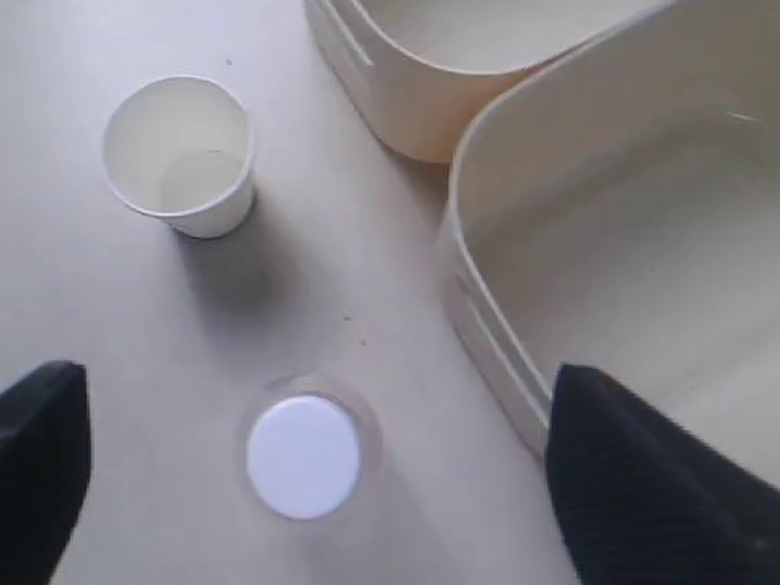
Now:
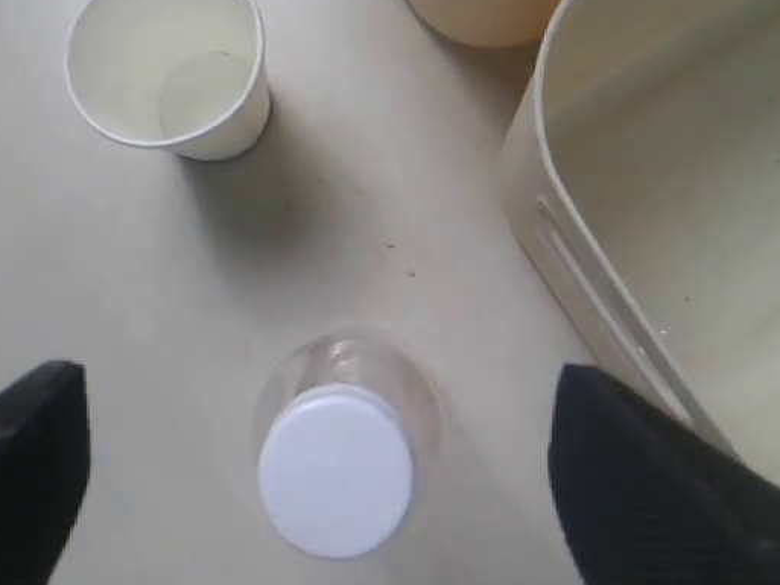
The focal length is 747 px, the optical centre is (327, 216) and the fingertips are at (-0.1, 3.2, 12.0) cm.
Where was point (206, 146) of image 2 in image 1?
[201, 223]
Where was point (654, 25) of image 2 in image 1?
[550, 157]
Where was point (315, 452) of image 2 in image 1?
[289, 438]
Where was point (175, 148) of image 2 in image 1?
[177, 221]
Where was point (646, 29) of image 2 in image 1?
[545, 161]
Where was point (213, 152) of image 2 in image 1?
[206, 230]
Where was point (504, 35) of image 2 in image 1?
[439, 155]
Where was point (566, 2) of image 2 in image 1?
[474, 129]
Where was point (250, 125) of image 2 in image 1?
[237, 210]
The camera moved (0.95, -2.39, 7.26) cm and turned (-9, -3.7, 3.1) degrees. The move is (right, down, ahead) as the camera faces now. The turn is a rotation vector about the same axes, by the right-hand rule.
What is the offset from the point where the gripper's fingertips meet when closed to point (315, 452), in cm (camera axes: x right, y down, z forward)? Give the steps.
Same point in image 1: (289, 438)
Lens distortion: small
Without the rotation = (289, 438) rotated by (9, 3.7, -3.1) degrees = (346, 315)
Disparity in y = 315 - 452 = -137 px
Pixels from centre = 315 - 216 = 99 px
Depth = (focal length * move down - pixels from centre * move ahead) / disparity = (747 * (-2.39) - 99 * 7.26) / (-137) = (-1785.33 - 718.74) / (-137) = -2504.07 / (-137) = 18.3 cm
Right of the camera = (x - centre x) * depth / focal length = (315 - 327) * 18.3 / 747 = -0.3 cm
Down from the camera = (y - centre y) * depth / focal length = (452 - 216) * 18.3 / 747 = 5.8 cm
Offset = (right, down, depth) - fingertips = (-0.3, 5.8, 18.3) - (-0.1, 3.2, 12.0) = (-0.2, 2.6, 6.3) cm
Is that point where the fingertips would close? no
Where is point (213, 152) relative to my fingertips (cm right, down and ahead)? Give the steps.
Same point in image 1: (206, 230)
Lens distortion: small
Without the rotation = (206, 230) rotated by (9, 3.7, -3.1) degrees = (252, 118)
Disparity in x = 252 - 213 = 39 px
Pixels from centre = 252 - 327 = -75 px
Depth = (focal length * move right - pixels from centre * move ahead) / disparity = (747 * 0.95 - (-75) * 7.26) / 39 = (709.65 - (-544.5)) / 39 = 1254.15 / 39 = 32.2 cm
Right of the camera = (x - centre x) * depth / focal length = (213 - 327) * 32.2 / 747 = -4.9 cm
Down from the camera = (y - centre y) * depth / focal length = (152 - 216) * 32.2 / 747 = -2.8 cm
Offset = (right, down, depth) - fingertips = (-4.9, -2.8, 32.2) - (-0.1, 3.2, 12.0) = (-4.8, -6.0, 20.2) cm
Is that point where the fingertips would close? no
